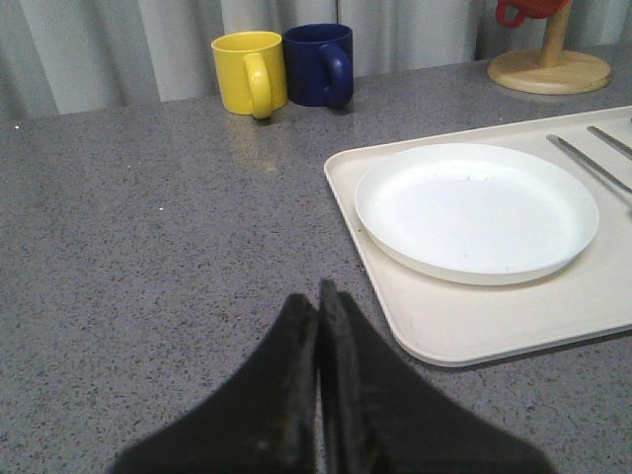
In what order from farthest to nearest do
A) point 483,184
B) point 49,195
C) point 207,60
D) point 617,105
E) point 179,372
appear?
point 207,60
point 617,105
point 49,195
point 483,184
point 179,372

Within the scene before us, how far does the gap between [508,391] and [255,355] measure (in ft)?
0.758

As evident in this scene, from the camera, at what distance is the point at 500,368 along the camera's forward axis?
11.27 inches

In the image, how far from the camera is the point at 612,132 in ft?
1.682

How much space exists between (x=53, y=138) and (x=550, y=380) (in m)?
0.587

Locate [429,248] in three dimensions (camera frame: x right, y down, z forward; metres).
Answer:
(0.087, 0.026, 0.375)

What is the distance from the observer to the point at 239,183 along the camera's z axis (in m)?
0.481

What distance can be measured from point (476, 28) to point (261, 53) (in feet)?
1.087

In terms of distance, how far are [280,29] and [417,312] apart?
0.492 meters

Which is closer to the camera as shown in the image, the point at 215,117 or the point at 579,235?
the point at 579,235

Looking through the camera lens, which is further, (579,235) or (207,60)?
(207,60)

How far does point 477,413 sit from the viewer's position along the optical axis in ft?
0.868

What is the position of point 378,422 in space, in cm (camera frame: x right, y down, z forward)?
(0.8, 2.8, 6.6)

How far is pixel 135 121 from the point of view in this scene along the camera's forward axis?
2.047 ft

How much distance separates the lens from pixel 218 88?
69.4cm

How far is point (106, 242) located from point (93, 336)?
0.108 m

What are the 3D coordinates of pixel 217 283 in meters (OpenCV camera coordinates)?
(-0.074, 0.051, 0.362)

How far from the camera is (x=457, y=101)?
0.613 m

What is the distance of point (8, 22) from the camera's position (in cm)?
61.1

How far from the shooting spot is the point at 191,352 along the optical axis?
31.1cm

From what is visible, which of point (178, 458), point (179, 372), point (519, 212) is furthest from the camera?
point (519, 212)

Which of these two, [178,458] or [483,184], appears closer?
[178,458]

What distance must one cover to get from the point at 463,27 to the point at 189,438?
0.728m
